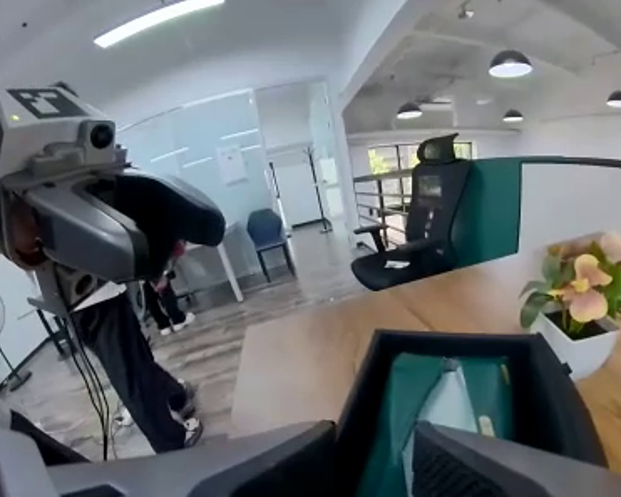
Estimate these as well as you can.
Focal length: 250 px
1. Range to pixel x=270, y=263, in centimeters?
353.1 cm.
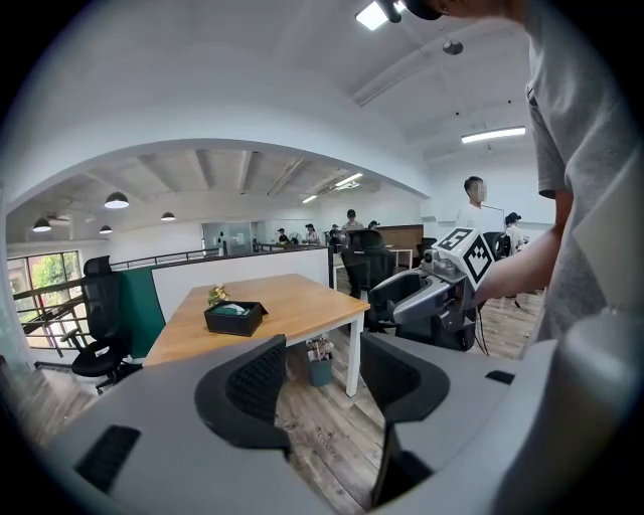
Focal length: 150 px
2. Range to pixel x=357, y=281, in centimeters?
136.7 cm.
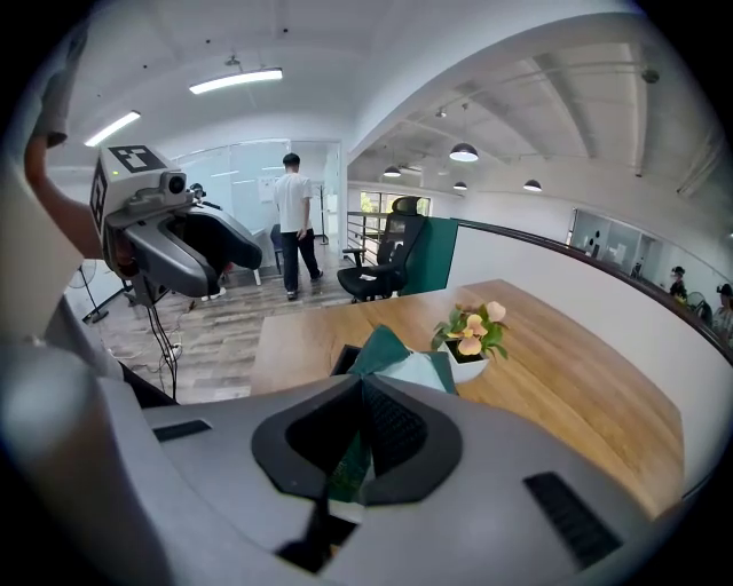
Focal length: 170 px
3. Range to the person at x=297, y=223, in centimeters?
188.7 cm.
